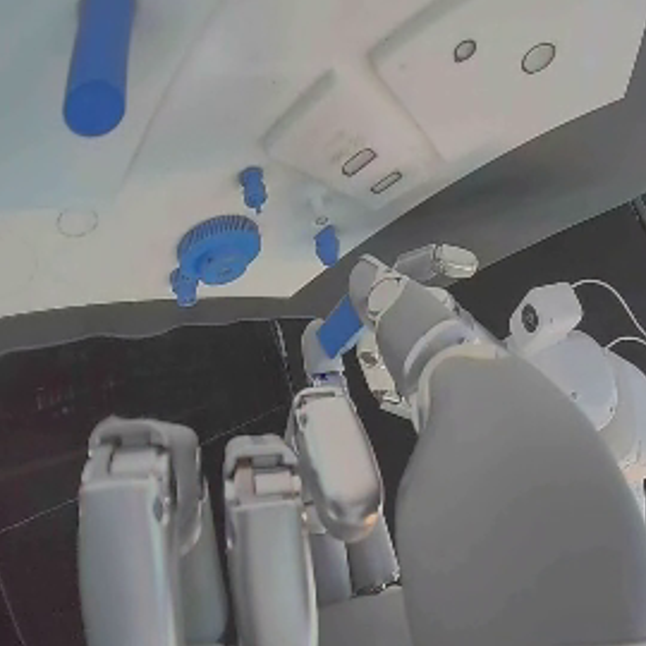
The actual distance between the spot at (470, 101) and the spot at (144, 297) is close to 27.2 centimeters.
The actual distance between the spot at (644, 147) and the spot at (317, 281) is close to 43.5 centimeters.
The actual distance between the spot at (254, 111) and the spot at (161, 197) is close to 6.8 centimeters.
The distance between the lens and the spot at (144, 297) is 26.7 centimeters.
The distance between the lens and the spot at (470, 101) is 17.3 centimeters.
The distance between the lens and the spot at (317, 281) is 40.3 centimeters.
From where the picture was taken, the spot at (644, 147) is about 24.4 centimeters away.
